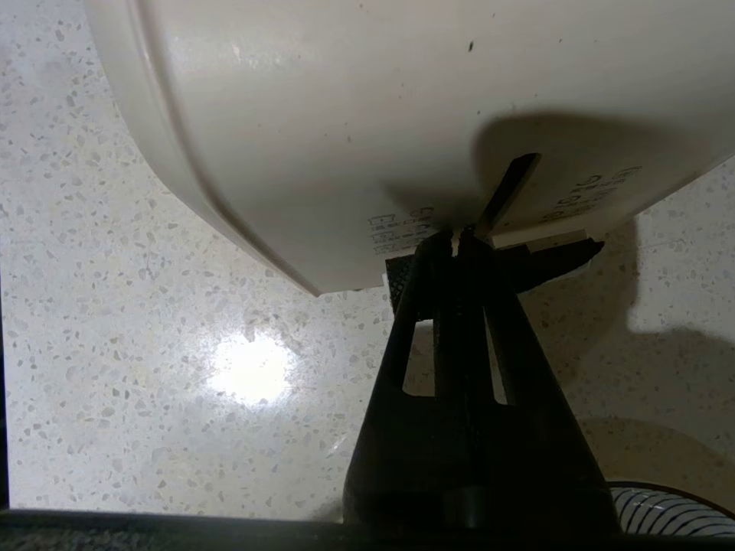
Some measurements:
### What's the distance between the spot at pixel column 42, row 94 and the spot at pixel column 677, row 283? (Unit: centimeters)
30.7

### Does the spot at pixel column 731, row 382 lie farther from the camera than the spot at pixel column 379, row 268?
yes

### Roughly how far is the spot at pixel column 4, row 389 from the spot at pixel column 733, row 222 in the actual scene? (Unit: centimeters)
34.1

